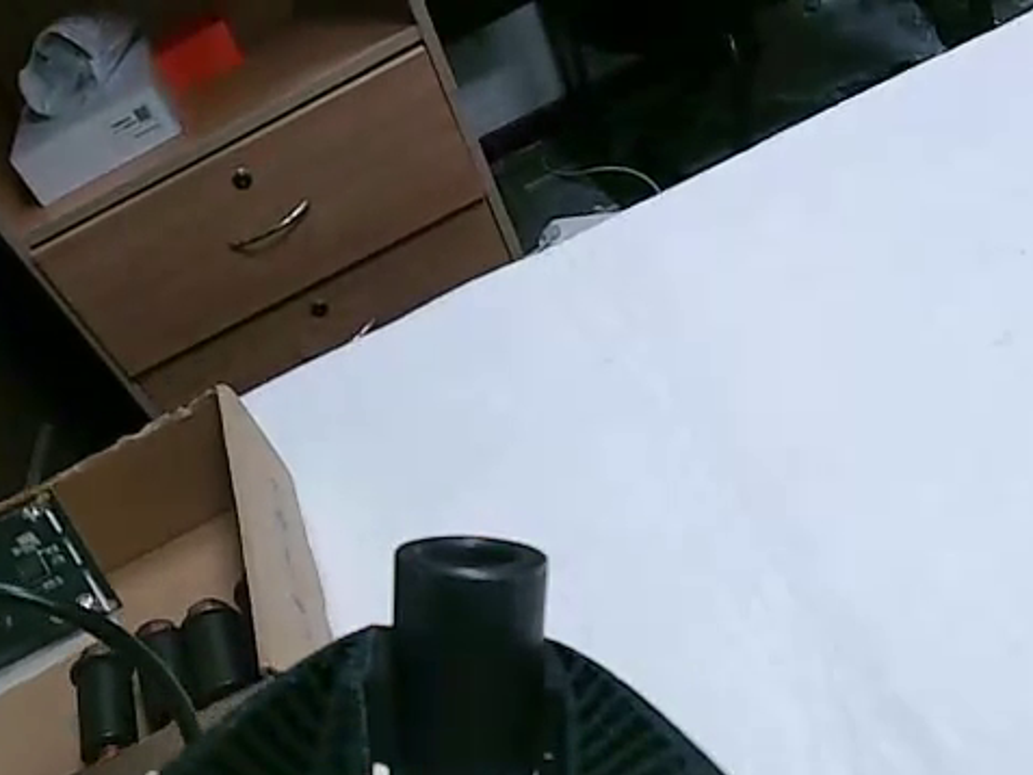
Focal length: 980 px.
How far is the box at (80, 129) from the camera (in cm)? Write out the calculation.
Physical size: about 15.4 cm
Edge pixels: (13, 165), (160, 87)
Size in the image = sqrt((160 - 13)^2 + (165 - 87)^2) = 166 px
Distance = focal length * physical size / size in the image = 980 * 15.4 / 166 = 90.9 cm
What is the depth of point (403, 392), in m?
0.376
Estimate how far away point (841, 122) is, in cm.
37.7
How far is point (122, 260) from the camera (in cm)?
92.5
